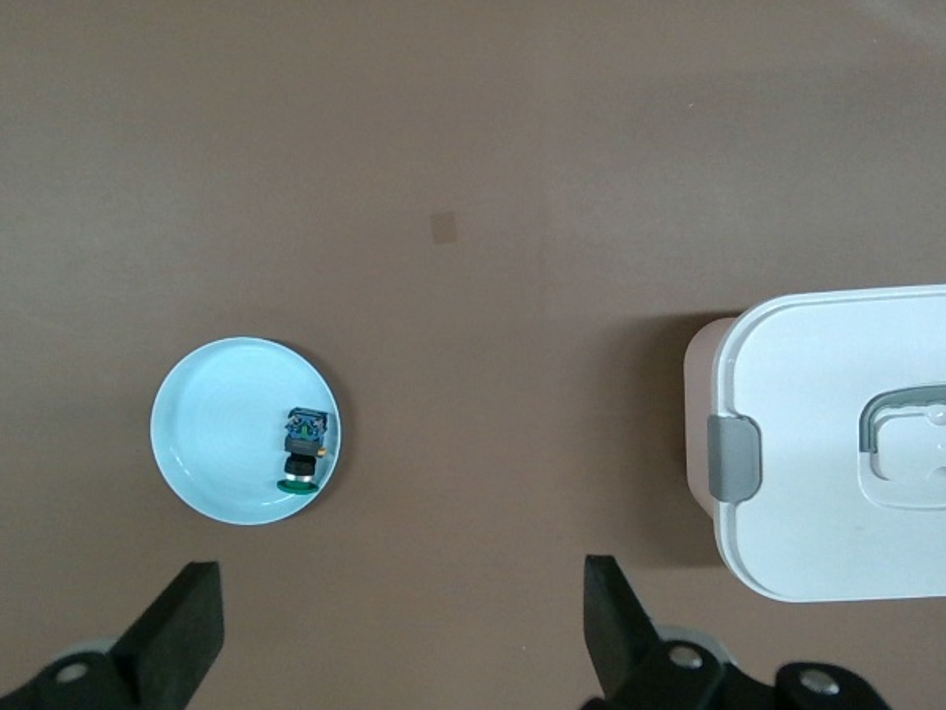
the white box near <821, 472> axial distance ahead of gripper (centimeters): 28.3
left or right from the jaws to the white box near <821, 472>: right
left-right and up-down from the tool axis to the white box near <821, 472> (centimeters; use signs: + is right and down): [28.9, 6.3]
